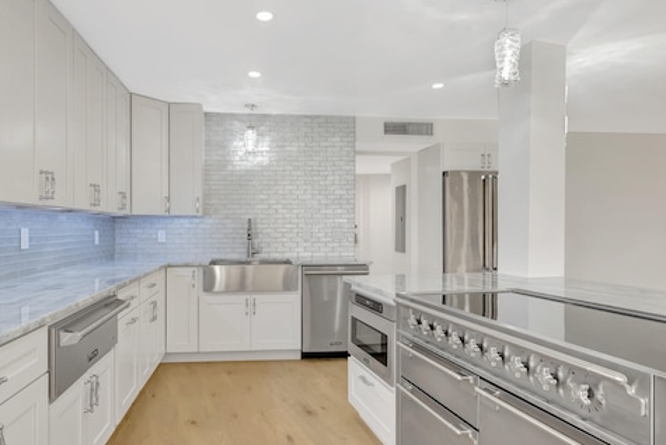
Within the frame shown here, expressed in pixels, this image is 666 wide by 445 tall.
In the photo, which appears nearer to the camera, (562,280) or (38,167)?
(38,167)

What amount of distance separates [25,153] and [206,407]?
6.74ft

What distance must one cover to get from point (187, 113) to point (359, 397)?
122 inches

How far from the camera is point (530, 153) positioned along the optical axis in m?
2.82

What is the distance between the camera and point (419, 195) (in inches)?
215

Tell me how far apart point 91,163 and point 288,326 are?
227cm

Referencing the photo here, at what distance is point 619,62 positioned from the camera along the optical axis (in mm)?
3407

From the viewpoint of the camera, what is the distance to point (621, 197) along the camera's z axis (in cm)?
572

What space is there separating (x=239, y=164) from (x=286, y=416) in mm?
2704

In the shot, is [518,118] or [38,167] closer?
[38,167]

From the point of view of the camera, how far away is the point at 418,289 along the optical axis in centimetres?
216

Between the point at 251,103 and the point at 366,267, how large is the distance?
1983 millimetres

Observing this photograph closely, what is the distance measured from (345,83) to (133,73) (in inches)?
69.1

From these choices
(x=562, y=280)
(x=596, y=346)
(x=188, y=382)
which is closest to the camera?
(x=596, y=346)

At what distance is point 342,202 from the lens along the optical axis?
4.84m

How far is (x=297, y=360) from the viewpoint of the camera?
414cm

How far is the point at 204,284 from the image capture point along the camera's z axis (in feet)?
12.9

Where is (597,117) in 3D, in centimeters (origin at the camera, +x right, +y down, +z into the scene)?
(290, -116, 508)

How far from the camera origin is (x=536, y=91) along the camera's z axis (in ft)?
9.35

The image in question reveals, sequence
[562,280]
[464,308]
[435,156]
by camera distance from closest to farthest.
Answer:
[464,308]
[562,280]
[435,156]

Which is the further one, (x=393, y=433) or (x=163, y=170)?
(x=163, y=170)

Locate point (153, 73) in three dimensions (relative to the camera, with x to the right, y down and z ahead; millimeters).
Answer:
(-1452, -1199, 3322)

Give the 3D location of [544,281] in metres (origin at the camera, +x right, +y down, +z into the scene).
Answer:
(1.20, 0.34, 2.58)
